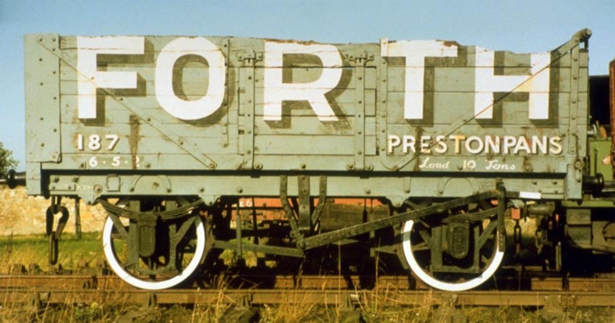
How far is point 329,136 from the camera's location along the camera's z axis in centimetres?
612

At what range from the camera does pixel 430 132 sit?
614 cm

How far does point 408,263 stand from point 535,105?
2109mm

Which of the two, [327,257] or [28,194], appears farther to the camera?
[327,257]

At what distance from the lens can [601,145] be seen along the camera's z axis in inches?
324

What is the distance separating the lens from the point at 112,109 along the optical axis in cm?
618

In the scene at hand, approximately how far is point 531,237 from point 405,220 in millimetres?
8163

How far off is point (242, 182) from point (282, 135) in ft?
2.13

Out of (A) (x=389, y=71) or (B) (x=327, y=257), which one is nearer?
(A) (x=389, y=71)

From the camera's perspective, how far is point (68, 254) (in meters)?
11.3

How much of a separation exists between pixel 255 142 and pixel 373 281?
2227mm

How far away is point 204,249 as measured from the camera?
6.39m

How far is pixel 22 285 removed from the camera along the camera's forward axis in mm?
6664

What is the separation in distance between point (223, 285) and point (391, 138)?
244 cm

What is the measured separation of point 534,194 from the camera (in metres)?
6.07

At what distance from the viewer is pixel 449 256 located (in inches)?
259

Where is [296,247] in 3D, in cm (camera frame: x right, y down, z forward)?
(-11, 90, 625)

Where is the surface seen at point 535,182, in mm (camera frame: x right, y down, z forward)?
(2391, 221, 6242)

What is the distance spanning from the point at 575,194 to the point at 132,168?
457 centimetres

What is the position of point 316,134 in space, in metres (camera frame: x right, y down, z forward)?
(0.10, -0.27, 6.11)
